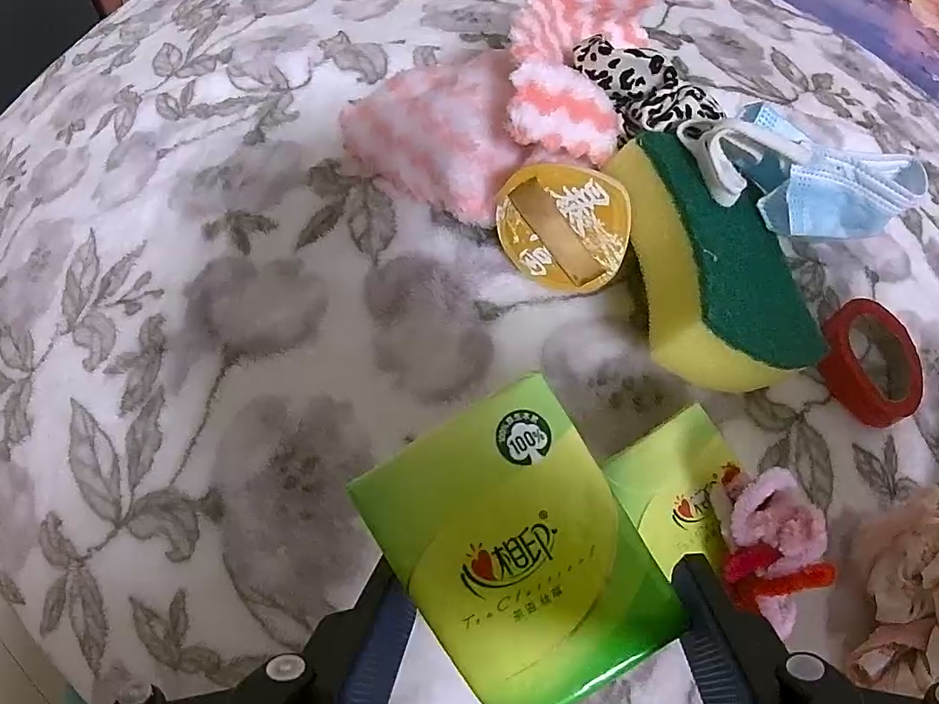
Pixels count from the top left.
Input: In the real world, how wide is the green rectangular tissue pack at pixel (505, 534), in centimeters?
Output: 4.4 cm
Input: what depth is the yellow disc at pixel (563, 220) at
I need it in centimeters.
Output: 18.0 cm
